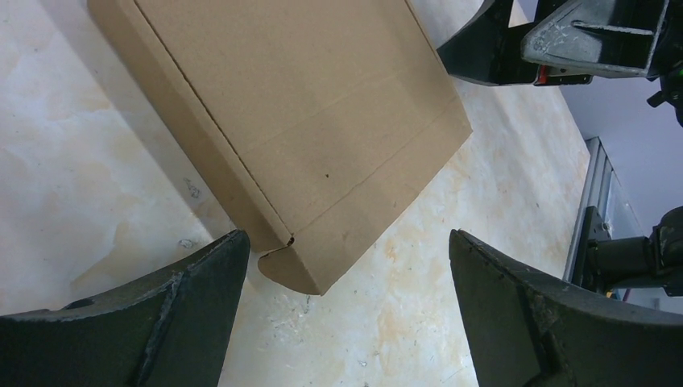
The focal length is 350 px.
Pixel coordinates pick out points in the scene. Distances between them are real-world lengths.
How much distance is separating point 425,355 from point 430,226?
0.091 meters

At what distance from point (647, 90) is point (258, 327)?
728 mm

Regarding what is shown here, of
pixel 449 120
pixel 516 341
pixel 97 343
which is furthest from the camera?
pixel 449 120

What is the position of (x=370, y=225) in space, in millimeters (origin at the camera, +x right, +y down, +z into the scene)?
(12, 17, 182)

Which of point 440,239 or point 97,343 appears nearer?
point 97,343

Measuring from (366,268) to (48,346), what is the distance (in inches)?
6.99

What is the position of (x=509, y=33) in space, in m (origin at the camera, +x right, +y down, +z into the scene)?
(0.143, -0.141, 0.305)

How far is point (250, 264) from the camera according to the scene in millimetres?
170

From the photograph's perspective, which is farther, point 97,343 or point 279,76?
point 279,76

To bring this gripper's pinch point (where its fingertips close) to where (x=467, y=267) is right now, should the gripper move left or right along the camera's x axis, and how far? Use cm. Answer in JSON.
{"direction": "right", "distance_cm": 4.3}

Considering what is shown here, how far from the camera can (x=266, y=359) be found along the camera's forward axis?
0.164 meters

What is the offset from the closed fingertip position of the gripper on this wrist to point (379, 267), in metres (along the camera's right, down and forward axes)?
(0.021, 0.028, 0.075)

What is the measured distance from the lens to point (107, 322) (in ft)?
0.204

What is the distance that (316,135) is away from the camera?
0.173m

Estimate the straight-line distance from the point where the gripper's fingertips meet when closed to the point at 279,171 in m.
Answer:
0.042

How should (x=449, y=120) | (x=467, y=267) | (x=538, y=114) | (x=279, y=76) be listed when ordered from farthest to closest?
1. (x=538, y=114)
2. (x=449, y=120)
3. (x=279, y=76)
4. (x=467, y=267)

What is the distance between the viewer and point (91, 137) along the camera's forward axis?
14.0 centimetres

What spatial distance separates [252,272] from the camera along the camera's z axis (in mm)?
170

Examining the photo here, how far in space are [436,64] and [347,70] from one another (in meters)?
0.100

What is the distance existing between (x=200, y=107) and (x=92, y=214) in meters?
0.059

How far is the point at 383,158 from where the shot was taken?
20.1 centimetres

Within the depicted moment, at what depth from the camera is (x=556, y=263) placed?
406mm

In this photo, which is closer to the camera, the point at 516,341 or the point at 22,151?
the point at 516,341

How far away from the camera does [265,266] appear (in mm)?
164

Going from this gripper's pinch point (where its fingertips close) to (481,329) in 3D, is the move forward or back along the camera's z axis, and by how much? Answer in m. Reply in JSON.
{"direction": "back", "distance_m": 0.037}

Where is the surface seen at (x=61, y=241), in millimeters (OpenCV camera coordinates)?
(-105, 18, 127)

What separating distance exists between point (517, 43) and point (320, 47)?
202mm
